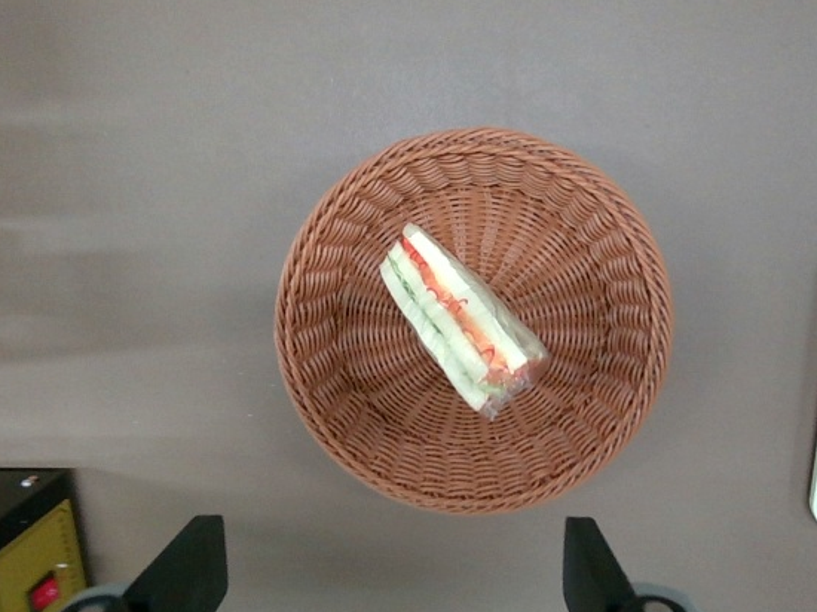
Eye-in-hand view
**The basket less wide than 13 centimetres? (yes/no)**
no

